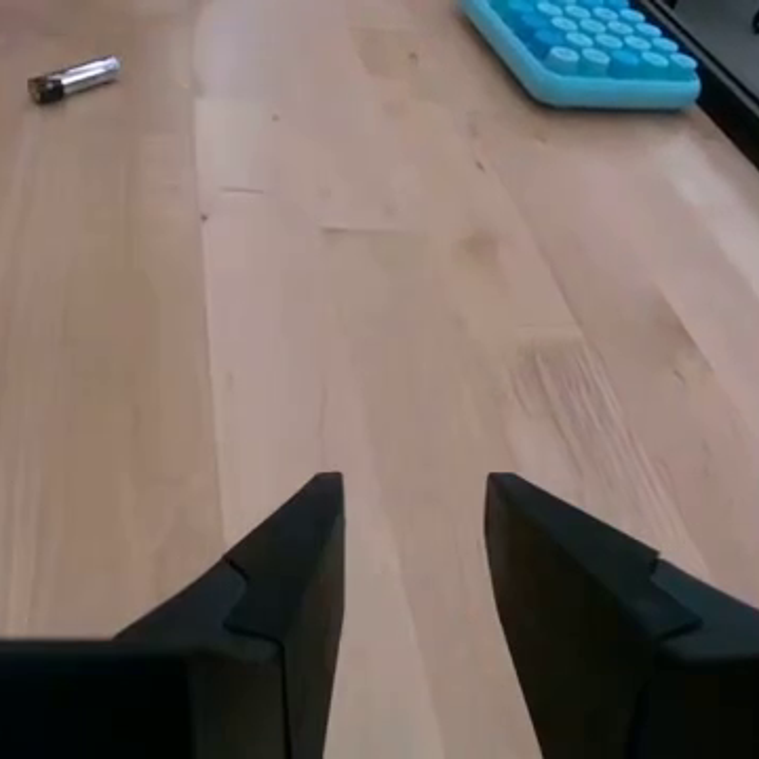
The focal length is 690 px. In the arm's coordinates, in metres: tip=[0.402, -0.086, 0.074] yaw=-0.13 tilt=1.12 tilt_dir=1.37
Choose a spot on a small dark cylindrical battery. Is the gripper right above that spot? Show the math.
Small dark cylindrical battery: at (87, 74)
Going straight down, the gripper lands at: (348, 677)
Error right in the picture: about -0.124 m
Error up in the picture: about 0.255 m
Picture right, in the arm's axes = (cos(yaw), sin(yaw)) = (cos(-0.13), sin(-0.13)) = (0.992, -0.130)
Picture up, in the arm's axes = (-sin(yaw), cos(yaw)) = (0.130, 0.992)
Move = error right * picture right + error up * picture up = -0.124 * (0.992, -0.130) + 0.255 * (0.130, 0.992) = (-0.090, 0.269) m
New position = tip + move = (0.402, -0.086) + (-0.090, 0.269) = (0.312, 0.183) m
Length of the move = sqrt((-0.090)^2 + 0.269^2) = 0.284 m
Lined up (within 0.02 m)? 0.284 >= 0.02, so no
